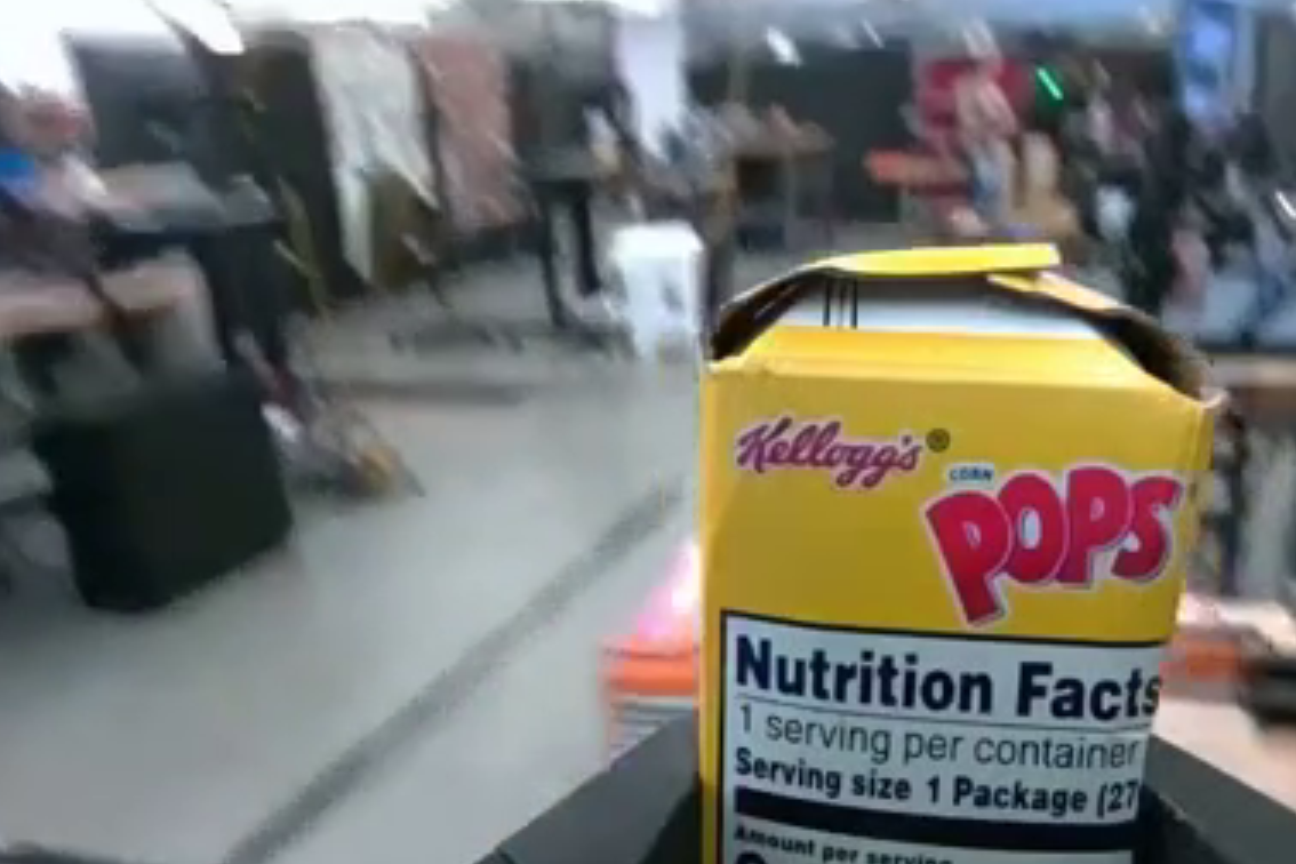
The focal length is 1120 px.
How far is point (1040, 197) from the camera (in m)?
2.088
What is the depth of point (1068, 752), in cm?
8.2
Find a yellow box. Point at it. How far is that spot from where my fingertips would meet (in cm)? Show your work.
Where the fingertips would meet: at (912, 769), depth: about 11.0 cm
Yellow box: at (958, 416), depth: about 7.8 cm
Ahead = object depth - fingertip depth = 7.8 - 11.0 = -3.2 cm
Right of the fingertips: about 0.0 cm
Down from the fingertips: about -3.0 cm
Total distance = sqrt(ahead^2 + right^2 + down^2) = sqrt((-3.2)^2 + 0.0^2 + (-3.0)^2) = 4.4 cm
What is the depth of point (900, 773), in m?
0.084
